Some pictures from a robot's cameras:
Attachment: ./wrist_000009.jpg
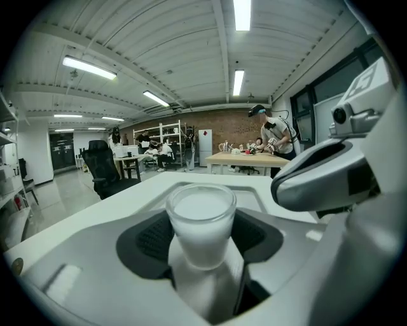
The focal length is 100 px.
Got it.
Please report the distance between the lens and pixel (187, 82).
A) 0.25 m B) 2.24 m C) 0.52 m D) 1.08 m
B

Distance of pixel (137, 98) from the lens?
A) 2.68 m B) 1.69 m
A

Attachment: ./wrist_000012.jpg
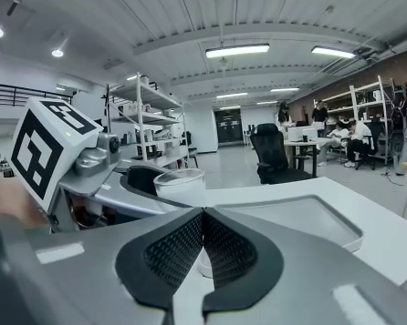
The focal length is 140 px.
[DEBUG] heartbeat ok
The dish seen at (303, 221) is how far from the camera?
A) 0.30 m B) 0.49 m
A

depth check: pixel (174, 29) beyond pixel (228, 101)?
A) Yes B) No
B

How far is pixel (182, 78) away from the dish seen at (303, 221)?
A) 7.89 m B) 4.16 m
B

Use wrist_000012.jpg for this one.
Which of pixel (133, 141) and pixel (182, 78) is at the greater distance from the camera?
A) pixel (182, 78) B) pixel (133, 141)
A

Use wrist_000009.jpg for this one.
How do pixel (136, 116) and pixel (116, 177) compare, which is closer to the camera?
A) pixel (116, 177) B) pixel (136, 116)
A

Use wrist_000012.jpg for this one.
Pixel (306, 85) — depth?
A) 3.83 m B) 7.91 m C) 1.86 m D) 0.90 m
A

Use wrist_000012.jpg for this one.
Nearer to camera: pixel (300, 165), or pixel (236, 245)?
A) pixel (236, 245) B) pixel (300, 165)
A

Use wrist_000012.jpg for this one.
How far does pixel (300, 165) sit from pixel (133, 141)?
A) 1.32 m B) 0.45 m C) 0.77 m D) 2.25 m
D

